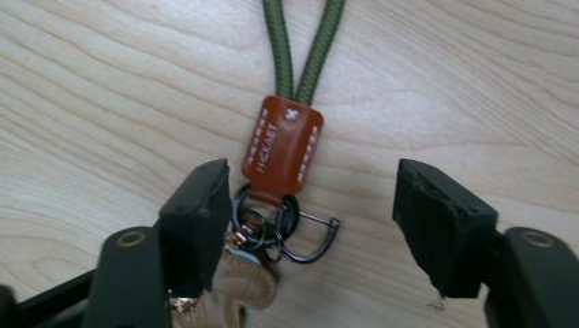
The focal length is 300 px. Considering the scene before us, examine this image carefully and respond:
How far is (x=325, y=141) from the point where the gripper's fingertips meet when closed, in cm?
1.9

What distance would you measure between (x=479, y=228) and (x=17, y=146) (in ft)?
0.54

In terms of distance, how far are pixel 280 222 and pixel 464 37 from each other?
103mm

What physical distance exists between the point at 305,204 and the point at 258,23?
7.4cm

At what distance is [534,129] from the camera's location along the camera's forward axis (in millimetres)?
120

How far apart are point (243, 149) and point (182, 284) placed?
61 mm

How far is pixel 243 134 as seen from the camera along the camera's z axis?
120mm

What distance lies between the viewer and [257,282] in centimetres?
12.1

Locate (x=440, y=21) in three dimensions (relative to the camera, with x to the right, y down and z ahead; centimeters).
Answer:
(5.9, -5.6, 11.5)

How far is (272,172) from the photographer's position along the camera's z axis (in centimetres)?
11.0

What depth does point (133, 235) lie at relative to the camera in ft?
0.22

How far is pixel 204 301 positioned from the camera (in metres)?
0.12

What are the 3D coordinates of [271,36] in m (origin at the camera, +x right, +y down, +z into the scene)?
(-0.007, -0.049, 0.113)

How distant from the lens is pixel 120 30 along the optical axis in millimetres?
116

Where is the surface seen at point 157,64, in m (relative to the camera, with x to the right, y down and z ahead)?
(-0.052, -0.039, 0.117)

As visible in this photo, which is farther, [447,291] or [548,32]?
[548,32]

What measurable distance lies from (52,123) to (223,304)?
0.333 ft

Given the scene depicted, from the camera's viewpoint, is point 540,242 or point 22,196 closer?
point 540,242

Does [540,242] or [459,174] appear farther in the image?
[459,174]

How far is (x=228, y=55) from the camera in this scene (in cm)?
11.7

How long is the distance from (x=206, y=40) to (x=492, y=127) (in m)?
0.12

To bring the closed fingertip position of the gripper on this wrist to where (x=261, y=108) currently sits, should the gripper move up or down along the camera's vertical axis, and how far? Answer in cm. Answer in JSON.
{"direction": "up", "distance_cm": 2.7}

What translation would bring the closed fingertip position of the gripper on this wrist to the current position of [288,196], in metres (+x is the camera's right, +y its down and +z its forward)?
(-0.009, 0.006, 0.001)

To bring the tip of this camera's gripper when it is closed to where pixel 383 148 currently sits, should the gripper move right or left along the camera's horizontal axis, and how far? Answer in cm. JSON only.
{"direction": "right", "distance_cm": 3.0}

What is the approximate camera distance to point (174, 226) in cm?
6.7
